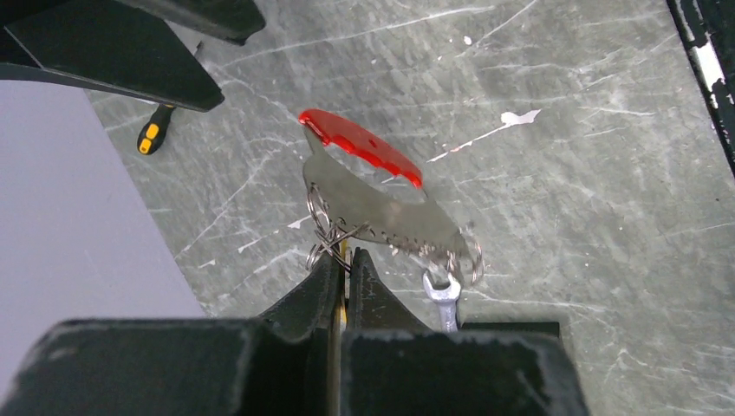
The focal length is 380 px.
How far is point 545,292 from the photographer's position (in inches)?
14.69

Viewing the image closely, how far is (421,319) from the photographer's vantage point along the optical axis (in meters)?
0.450

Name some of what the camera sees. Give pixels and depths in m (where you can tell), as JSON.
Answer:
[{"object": "red curved strip", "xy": [361, 147]}, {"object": "yellow-handled screwdriver", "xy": [153, 132], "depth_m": 0.531}, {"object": "keys", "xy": [330, 242], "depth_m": 0.141}]

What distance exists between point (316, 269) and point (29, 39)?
0.141 metres

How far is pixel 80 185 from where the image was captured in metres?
0.568

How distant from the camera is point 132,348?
0.107 feet

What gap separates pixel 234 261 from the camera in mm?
571

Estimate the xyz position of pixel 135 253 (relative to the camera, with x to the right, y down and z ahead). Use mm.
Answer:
(-372, 70, 598)

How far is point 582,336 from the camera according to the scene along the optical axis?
369mm

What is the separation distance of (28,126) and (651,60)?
75.5 cm

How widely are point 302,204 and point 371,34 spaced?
0.218m

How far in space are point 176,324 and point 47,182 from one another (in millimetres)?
669

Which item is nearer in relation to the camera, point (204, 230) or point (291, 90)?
point (291, 90)

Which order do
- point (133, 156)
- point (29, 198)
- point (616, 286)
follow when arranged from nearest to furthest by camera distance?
point (616, 286) < point (29, 198) < point (133, 156)

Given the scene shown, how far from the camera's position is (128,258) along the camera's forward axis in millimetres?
588

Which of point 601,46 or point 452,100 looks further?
point 452,100

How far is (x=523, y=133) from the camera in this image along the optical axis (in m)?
0.338

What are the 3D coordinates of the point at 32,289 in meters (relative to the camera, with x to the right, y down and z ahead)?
(-0.435, 0.103, 0.481)
